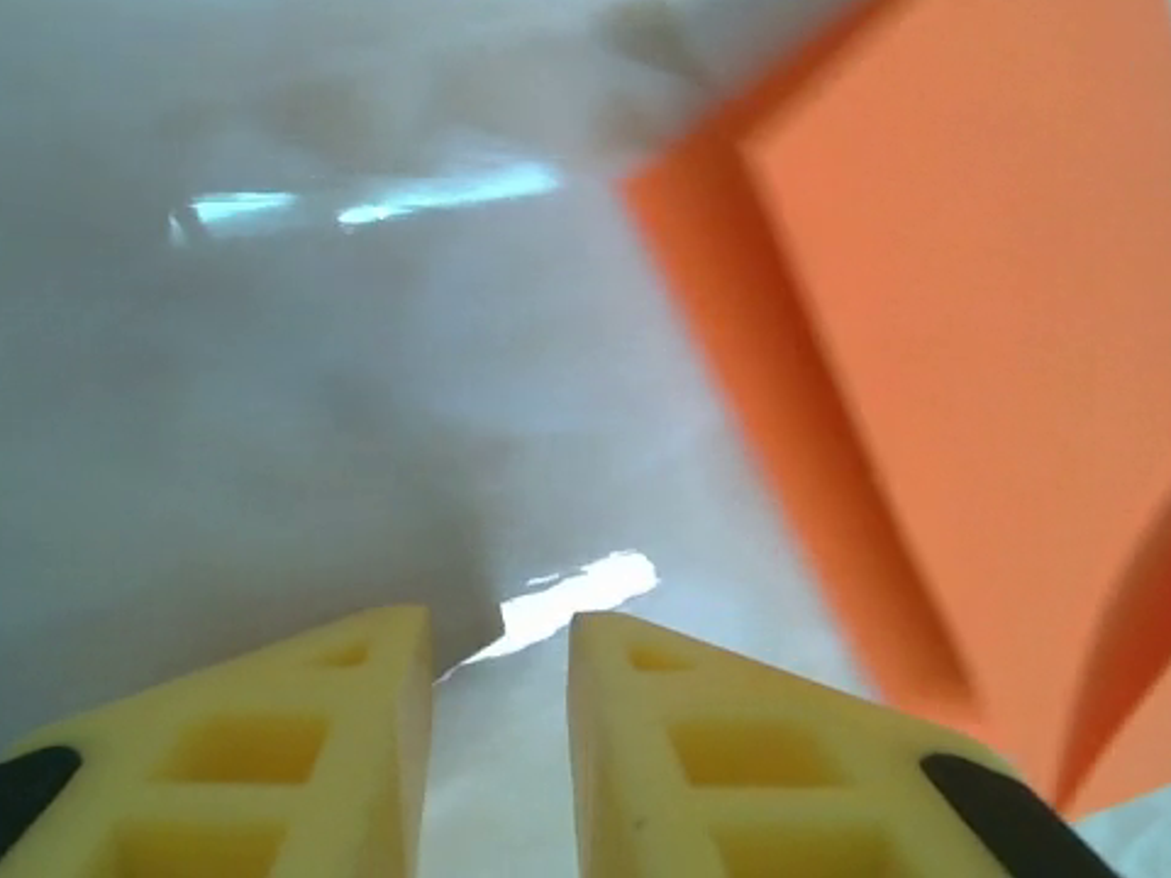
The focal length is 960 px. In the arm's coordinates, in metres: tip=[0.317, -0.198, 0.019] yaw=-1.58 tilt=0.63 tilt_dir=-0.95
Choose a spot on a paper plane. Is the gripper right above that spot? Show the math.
Paper plane: at (996, 345)
Where the gripper would land: (467, 626)
Offset right in the image: about 0.078 m
Offset up in the image: about 0.026 m
Image right, in the arm's axes = (cos(yaw), sin(yaw)) = (cos(-1.58), sin(-1.58)) = (-0.009, -1.000)
Image up, in the arm's axes = (-sin(yaw), cos(yaw)) = (1.000, -0.009)
Move = offset right * image right + offset up * image up = 0.078 * (-0.009, -1.000) + 0.026 * (1.000, -0.009) = (0.025, -0.078) m
Target = tip + move = (0.317, -0.198) + (0.025, -0.078) = (0.342, -0.276) m
Distance to move = sqrt(0.025^2 + (-0.078)^2) = 0.082 m
Lined up (within 0.02 m)? 0.082 >= 0.02, so no
